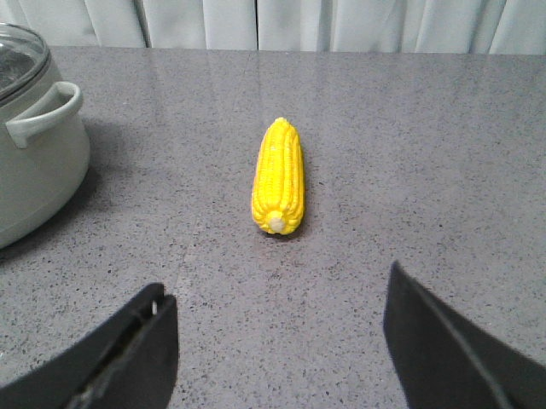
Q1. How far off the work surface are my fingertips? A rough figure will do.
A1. ~19 centimetres

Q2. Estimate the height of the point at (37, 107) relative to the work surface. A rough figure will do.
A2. ~12 centimetres

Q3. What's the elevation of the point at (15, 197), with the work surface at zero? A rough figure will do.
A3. ~6 centimetres

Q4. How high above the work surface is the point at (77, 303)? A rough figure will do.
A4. ~0 centimetres

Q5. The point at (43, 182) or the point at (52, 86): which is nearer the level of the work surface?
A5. The point at (43, 182)

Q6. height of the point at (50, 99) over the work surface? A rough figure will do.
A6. ~12 centimetres

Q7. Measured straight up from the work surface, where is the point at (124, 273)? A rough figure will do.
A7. ~0 centimetres

